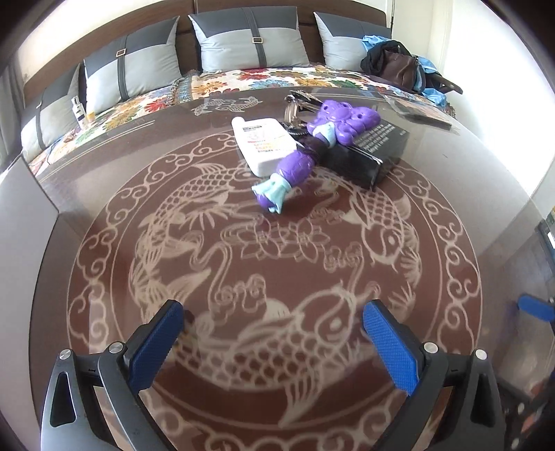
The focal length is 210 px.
Determine whether the black box at 368,153 is positioned farther from the camera than the white bottle at 262,144. Return a boolean. false
Determine whether the purple toy at 312,153 is positioned farther from the camera than the spot at pixel 340,86. Return a boolean. false
Determine whether the spot at pixel 137,296 is positioned farther from the camera than the spot at pixel 181,242. Return a boolean. false
Determine whether the spot at pixel 430,258 is positioned farther from the camera than the spot at pixel 284,334. Return a boolean. true
How far away from the viewer does the spot at pixel 348,262 sit? 0.130m
Depth reading at the spot at pixel 165,263? 0.130m
